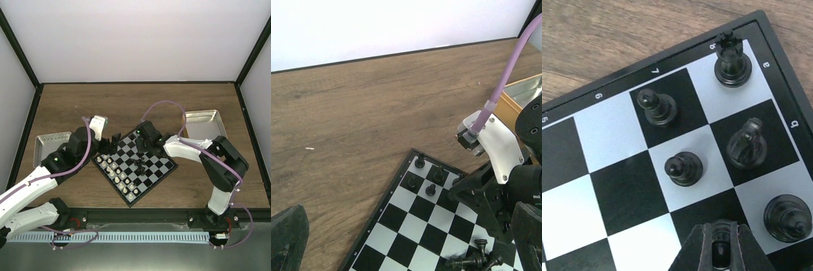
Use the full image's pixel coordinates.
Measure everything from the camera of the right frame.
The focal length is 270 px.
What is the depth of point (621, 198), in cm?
12.6
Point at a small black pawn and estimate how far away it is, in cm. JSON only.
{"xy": [720, 250], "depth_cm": 8.3}
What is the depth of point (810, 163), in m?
0.118
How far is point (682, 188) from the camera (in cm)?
12.4
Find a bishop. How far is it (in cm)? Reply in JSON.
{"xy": [786, 217], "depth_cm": 8.8}
